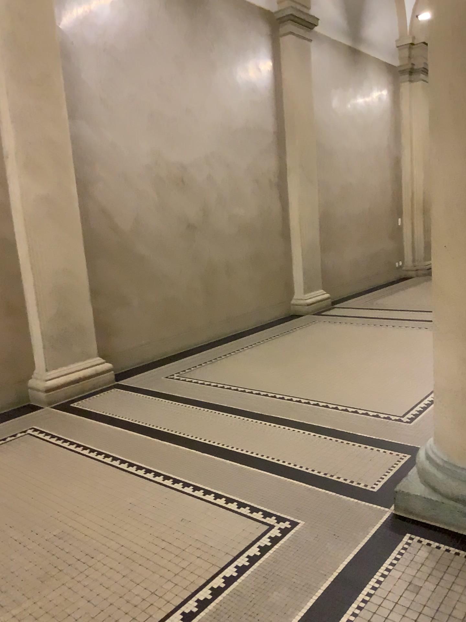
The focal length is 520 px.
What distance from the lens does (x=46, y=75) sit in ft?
14.4

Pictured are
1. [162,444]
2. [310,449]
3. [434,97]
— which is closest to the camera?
[434,97]

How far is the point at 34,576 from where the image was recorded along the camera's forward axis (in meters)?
2.21

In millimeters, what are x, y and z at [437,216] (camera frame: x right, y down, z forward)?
(895, -384, 2256)

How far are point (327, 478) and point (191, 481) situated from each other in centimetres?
76

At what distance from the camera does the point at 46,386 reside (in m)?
4.44

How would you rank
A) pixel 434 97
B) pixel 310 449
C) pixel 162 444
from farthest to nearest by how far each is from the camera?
pixel 162 444, pixel 310 449, pixel 434 97

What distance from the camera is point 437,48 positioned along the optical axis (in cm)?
217

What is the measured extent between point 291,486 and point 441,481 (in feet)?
2.57

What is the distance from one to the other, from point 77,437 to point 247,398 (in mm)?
1361

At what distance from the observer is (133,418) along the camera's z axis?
4.00 metres

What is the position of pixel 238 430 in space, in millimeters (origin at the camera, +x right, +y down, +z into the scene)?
(42, 883, 3625)

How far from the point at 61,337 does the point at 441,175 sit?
11.6 ft

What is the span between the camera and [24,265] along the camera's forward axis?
4402mm

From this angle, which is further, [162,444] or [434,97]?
[162,444]

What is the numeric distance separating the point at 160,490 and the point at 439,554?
143cm

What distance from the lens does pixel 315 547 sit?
2236 mm

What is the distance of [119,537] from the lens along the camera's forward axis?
96.0 inches

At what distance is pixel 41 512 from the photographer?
2717mm

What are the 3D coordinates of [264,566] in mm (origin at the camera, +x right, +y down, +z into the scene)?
(135, 1084, 2139)

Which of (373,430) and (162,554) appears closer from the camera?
(162,554)

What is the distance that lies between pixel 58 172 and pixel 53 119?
0.45 meters
